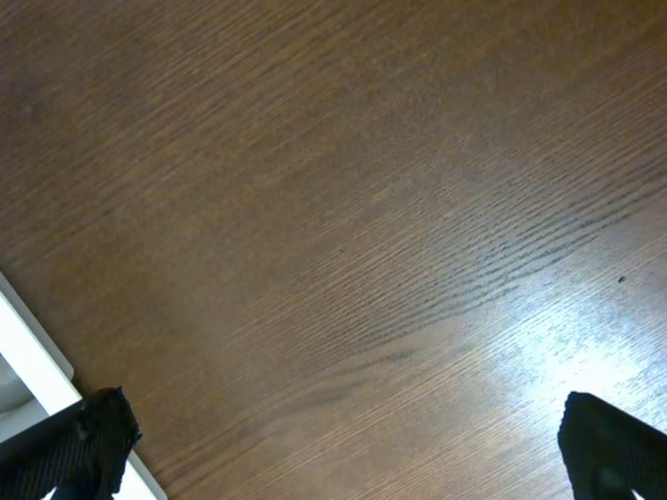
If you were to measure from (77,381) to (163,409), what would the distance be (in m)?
0.054

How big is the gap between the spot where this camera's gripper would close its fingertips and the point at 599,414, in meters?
0.049

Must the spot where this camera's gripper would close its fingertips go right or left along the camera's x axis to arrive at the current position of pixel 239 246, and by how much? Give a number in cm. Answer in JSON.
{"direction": "left", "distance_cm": 5.6}

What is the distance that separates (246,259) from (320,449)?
0.134 metres

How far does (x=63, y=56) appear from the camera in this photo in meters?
0.237

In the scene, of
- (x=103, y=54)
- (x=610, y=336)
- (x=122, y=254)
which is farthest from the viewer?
(x=610, y=336)

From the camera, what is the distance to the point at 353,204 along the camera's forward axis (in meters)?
0.261

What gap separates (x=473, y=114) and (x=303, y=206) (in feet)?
0.360

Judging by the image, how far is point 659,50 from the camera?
0.252m

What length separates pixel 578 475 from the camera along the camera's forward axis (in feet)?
0.285

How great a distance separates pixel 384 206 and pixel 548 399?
170mm

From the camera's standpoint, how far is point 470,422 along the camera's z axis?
0.294 m

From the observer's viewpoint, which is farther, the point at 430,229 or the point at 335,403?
the point at 335,403

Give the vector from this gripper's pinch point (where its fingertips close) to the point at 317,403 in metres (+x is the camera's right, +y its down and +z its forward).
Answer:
(-0.012, 0.063, 0.191)

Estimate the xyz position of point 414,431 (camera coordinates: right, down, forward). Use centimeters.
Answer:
(5.3, 11.8, 29.4)

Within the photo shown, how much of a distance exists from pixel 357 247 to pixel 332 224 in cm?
2.0

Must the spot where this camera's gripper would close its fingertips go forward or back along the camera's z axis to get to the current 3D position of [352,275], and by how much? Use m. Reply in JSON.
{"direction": "forward", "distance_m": 0.175}

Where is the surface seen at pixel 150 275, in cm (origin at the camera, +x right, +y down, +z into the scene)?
(-10.6, 1.5, 26.4)

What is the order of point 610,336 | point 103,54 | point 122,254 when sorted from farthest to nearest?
point 610,336 > point 122,254 > point 103,54

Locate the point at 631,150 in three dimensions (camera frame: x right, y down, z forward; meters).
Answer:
(0.178, -0.059, 0.263)

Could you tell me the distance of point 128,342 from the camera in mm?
271

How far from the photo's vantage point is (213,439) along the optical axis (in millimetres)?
288

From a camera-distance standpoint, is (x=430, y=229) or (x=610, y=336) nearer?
(x=430, y=229)

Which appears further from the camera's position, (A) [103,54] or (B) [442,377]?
(B) [442,377]

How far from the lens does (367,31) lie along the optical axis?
24.2 cm

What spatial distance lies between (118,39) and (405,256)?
196 mm

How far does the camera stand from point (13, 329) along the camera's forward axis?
213 mm
